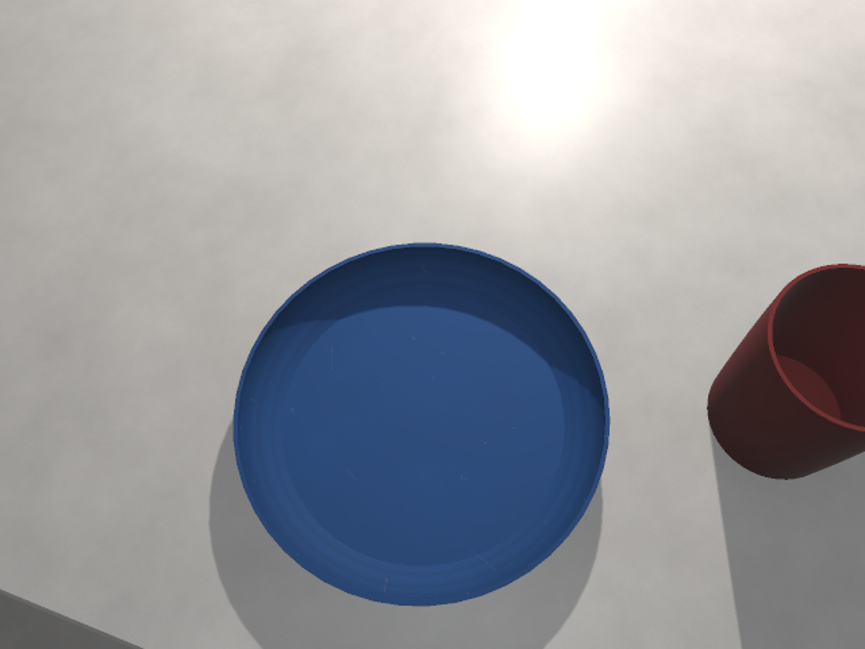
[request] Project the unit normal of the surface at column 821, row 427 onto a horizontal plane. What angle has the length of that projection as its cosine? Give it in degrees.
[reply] 0
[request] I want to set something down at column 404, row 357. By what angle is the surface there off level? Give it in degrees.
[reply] 0
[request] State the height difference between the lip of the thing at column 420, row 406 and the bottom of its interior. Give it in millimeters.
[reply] 22
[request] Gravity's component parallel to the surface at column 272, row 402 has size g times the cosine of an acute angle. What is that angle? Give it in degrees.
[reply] 54
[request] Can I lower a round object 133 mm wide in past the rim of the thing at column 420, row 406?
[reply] Yes
